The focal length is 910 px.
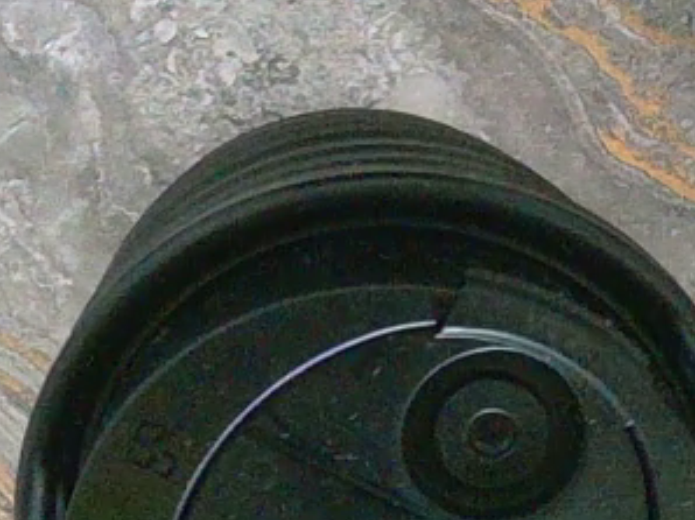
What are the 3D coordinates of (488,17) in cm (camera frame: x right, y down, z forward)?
(2.6, -4.4, 16.6)

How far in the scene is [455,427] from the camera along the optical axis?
9.1 centimetres

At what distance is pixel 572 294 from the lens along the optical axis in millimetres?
93

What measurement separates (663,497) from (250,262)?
4.9cm

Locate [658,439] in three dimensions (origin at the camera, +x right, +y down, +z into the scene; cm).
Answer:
(3.1, 1.8, 9.0)

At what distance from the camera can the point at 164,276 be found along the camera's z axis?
0.323ft

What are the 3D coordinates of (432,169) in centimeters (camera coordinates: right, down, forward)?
(1.0, -1.1, 10.6)

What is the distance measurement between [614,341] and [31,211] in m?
0.11

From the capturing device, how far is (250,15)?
6.41 inches

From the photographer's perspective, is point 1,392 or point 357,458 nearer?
point 357,458

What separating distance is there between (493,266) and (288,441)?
2.7cm

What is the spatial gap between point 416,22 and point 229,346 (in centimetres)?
9.5

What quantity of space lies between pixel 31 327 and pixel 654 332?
0.11m

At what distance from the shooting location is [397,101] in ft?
0.55

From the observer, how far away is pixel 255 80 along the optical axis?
0.16 m

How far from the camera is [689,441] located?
0.297 feet

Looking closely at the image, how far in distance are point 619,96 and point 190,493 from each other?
115 millimetres

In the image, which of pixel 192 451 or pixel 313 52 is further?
pixel 313 52

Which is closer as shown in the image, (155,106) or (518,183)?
(518,183)

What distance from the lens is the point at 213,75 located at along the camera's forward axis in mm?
164

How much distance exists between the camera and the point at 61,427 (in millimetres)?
102
